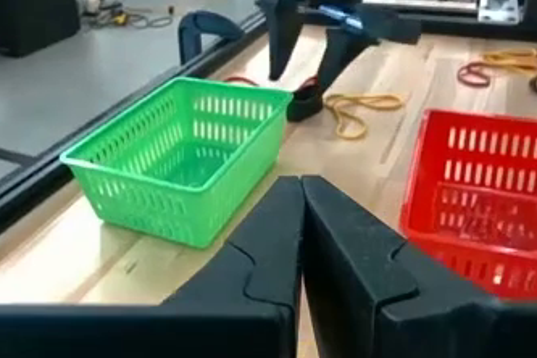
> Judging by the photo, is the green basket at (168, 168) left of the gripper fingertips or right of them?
Left.
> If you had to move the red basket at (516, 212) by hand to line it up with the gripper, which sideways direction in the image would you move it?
Left.
